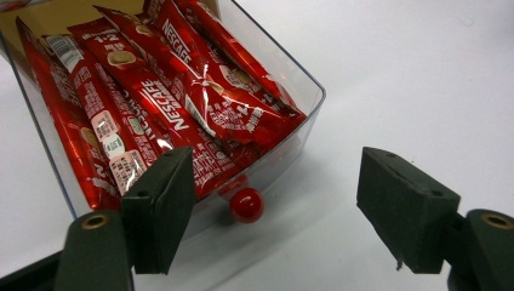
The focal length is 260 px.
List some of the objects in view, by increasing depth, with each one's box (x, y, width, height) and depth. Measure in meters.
- red coffee sachet: [16, 18, 104, 192]; 0.120 m
- red ball: [229, 188, 35, 35]; 0.124 m
- red coffee sachet: [144, 0, 161, 129]; 0.151 m

